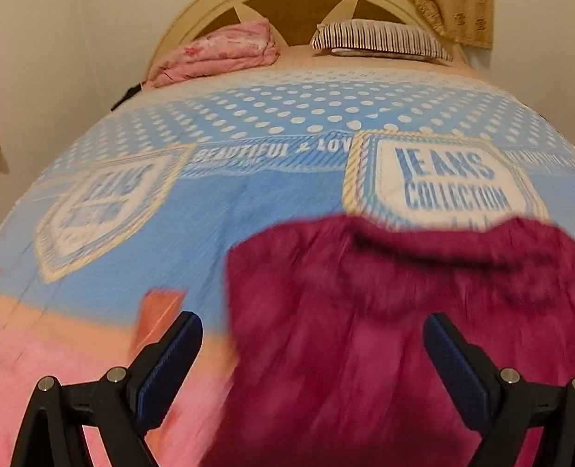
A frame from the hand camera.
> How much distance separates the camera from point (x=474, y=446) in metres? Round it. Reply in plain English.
Maybe 0.12 meters.
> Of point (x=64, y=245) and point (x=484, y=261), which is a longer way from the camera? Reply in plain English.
Point (x=64, y=245) is deeper.
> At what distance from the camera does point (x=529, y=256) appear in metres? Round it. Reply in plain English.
About 0.21 meters.
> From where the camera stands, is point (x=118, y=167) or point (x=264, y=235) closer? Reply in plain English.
Point (x=264, y=235) is the nearer one.
